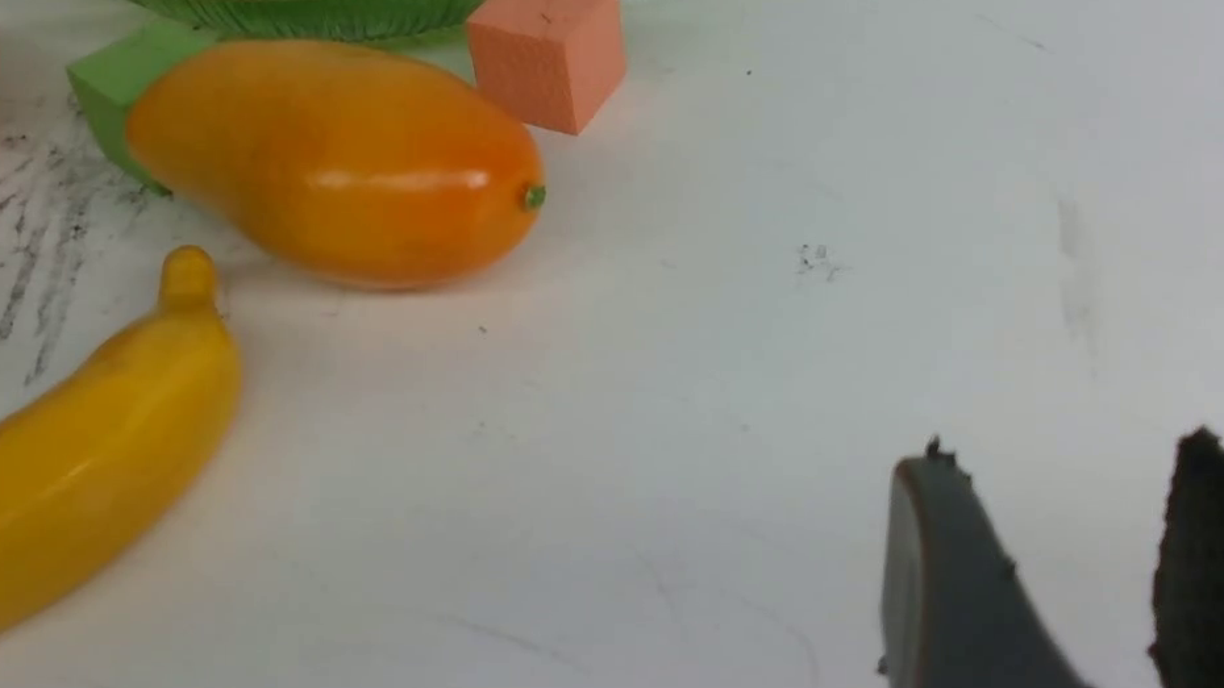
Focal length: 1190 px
[request] I'm about to grab the mango. How wide is it (cm)? Tell me briefly.
[reply] Around 6.1 centimeters, I'd say.
[request] Estimate the camera's range to the mango. (in cm) Tell me briefly.
[reply] It's about 28.7 centimeters away.
